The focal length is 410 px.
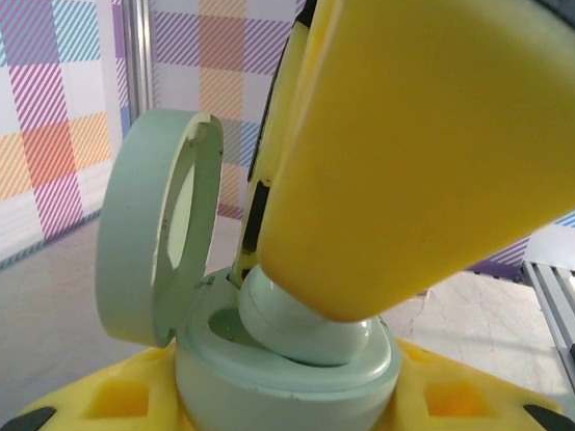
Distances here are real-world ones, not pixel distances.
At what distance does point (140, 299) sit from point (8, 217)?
639 millimetres

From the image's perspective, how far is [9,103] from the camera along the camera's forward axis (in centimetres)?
54.7

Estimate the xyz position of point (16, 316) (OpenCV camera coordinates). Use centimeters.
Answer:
(-31.6, 11.7, 46.9)

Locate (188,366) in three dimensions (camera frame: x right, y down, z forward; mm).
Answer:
(-15, 23, 63)

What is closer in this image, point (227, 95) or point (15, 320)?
point (15, 320)

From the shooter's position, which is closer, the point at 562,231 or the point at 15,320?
the point at 15,320

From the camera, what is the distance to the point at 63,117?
2.100ft

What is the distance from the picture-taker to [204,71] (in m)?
0.744

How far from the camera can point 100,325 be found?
1.534 ft

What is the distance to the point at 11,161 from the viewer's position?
56.6 cm

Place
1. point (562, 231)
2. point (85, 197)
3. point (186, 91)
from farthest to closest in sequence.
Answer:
point (186, 91) → point (85, 197) → point (562, 231)

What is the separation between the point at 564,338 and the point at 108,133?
2.562ft

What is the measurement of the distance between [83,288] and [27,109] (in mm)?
273

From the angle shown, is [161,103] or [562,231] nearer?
[562,231]

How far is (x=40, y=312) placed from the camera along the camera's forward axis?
48.0 centimetres

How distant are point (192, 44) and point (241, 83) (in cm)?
11.5

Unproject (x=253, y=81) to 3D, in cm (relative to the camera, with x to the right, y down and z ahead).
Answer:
(-6.1, -23.9, 72.5)

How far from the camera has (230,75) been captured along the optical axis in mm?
733

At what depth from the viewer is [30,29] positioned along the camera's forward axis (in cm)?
55.6

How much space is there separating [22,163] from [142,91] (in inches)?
10.49

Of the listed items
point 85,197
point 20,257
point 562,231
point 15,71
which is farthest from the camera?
point 85,197

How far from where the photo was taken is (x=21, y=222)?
598 millimetres

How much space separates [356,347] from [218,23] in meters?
0.743
